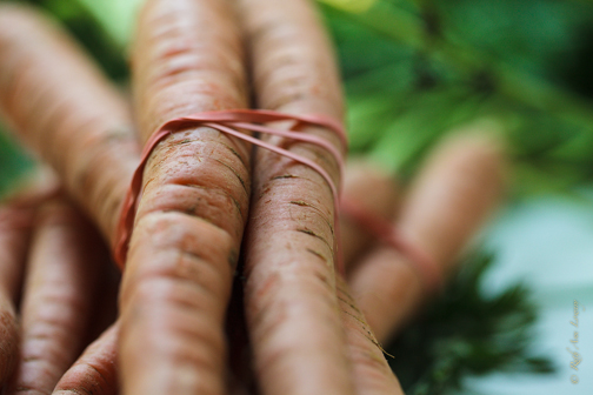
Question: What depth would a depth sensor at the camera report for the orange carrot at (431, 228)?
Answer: About 205 mm

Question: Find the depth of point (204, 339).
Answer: About 118 mm

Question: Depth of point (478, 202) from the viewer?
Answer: About 223 mm

